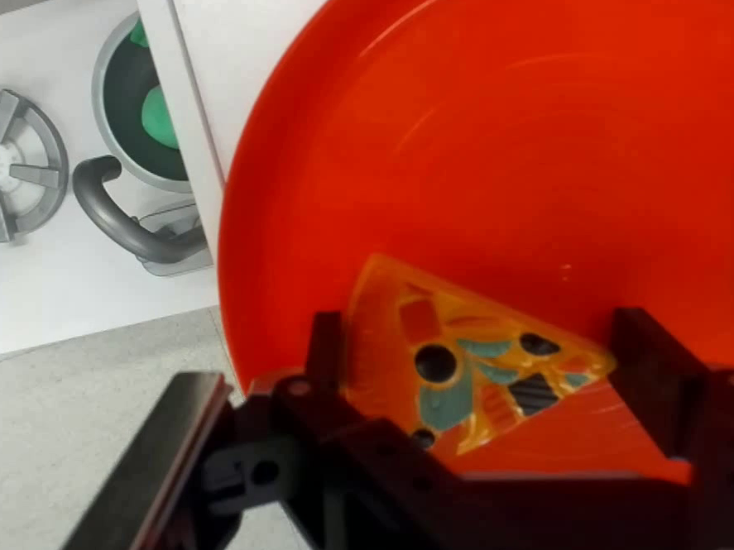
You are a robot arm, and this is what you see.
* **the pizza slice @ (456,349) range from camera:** 160 mm
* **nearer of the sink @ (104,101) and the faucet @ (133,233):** the faucet
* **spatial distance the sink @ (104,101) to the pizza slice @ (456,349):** 506 mm
